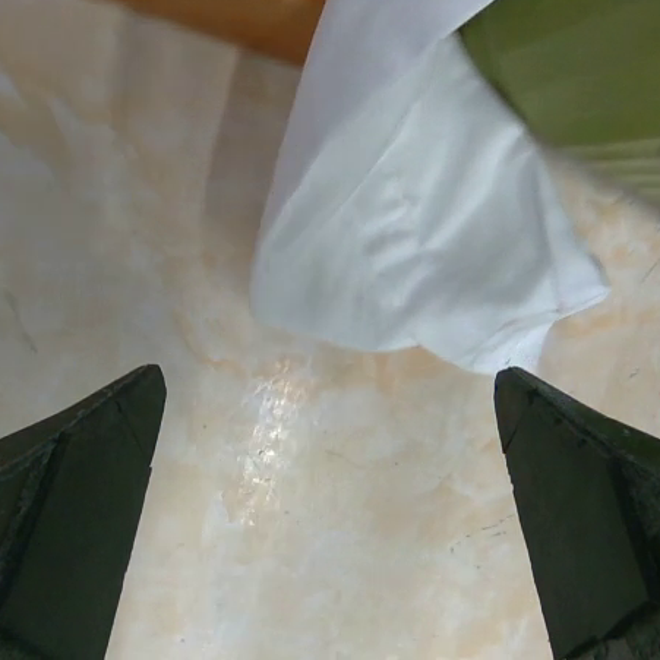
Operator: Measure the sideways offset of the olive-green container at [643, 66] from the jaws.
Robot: Right: 8.8 cm.
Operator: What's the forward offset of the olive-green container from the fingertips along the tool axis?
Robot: ~7.6 cm.
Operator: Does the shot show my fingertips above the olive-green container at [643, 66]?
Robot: No.
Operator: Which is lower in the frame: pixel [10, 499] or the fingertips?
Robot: Pixel [10, 499].
